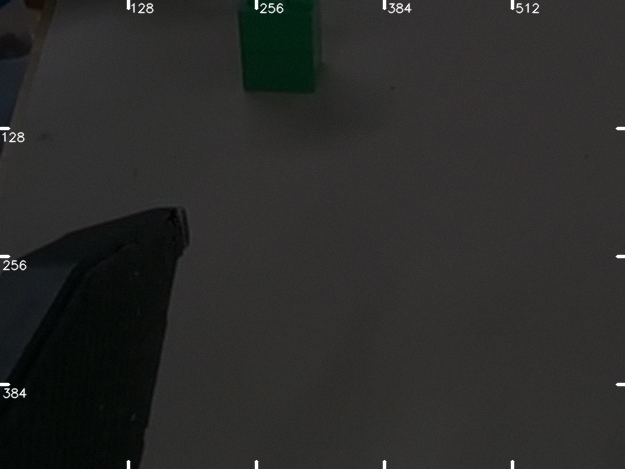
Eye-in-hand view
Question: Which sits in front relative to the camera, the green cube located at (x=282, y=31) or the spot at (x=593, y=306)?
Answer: The spot at (x=593, y=306)

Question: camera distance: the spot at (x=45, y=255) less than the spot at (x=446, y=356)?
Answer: Yes

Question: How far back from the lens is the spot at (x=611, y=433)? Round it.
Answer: ~21 cm

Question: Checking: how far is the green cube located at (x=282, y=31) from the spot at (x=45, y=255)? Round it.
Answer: ~27 cm

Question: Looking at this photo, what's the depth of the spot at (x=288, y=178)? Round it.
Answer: ~31 cm

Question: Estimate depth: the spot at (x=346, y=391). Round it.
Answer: ~23 cm

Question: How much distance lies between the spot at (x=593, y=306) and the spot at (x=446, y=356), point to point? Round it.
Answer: ~5 cm

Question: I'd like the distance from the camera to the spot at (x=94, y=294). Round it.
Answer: ~8 cm

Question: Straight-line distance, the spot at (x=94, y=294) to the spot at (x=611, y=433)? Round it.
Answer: ~17 cm

